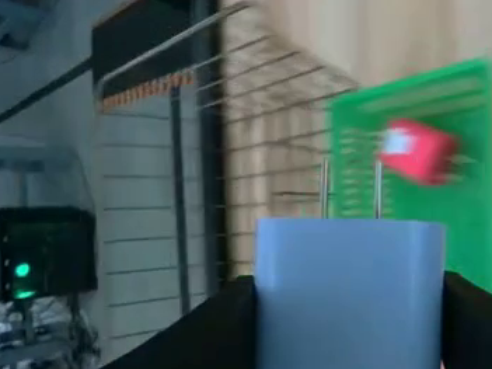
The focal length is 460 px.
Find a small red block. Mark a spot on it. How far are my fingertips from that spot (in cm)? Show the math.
Where the fingertips would meet: at (350, 297), depth ≈ 11.0 cm
Small red block: at (421, 150), depth ≈ 28.4 cm
Ahead = object depth - fingertip depth = 28.4 - 11.0 = 17.4 cm
Right of the fingertips ≈ 6.0 cm
Down from the fingertips ≈ -6.1 cm
Distance = √(ahead² + right² + down²) = √(17.4² + 6.0² + (-6.1)²) = 19.4 cm
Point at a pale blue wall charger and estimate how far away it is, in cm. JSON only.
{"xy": [348, 324], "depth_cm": 9.5}
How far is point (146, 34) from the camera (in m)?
2.240
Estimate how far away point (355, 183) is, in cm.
31.5
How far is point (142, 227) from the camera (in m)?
2.366
